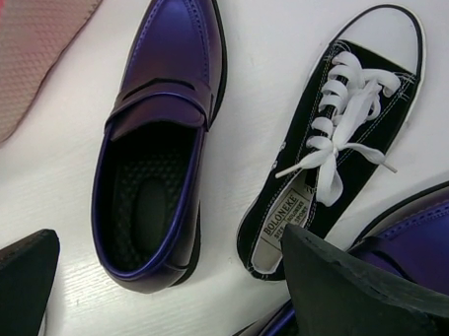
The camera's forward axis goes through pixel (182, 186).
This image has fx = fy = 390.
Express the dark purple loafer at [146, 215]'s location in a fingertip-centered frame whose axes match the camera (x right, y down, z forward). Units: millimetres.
(-26, 6, 185)
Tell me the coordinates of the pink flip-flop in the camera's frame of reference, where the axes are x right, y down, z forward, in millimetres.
(-140, -166, 346)
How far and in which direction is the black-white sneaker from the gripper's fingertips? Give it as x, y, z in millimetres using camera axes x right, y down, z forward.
(124, -59, 118)
